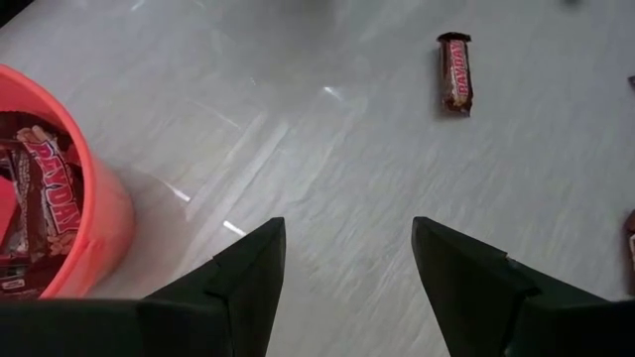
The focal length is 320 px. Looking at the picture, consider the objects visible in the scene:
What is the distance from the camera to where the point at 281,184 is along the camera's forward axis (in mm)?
282

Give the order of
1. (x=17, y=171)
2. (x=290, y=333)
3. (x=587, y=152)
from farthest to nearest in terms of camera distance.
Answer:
1. (x=587, y=152)
2. (x=290, y=333)
3. (x=17, y=171)

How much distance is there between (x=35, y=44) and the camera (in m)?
0.263

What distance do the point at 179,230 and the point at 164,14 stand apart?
19.8cm

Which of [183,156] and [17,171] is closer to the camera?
[17,171]

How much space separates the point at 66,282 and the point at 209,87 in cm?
19.4

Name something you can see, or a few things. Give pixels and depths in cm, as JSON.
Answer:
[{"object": "orange bucket", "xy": [90, 212], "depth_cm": 14.6}]

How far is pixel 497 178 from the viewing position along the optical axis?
329 millimetres

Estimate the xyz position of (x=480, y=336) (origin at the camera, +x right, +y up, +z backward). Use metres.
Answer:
(0.035, -0.034, -0.070)

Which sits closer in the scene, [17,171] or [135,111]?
[17,171]

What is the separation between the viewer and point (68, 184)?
0.178 metres

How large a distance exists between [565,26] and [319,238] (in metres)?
0.409

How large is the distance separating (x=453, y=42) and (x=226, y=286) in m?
0.355

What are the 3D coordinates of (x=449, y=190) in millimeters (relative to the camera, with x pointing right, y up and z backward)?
(127, -9, -315)

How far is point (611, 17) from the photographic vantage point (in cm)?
41.8

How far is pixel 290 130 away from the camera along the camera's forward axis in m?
0.294

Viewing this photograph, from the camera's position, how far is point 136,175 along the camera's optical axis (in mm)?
259

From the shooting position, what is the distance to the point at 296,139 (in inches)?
11.54
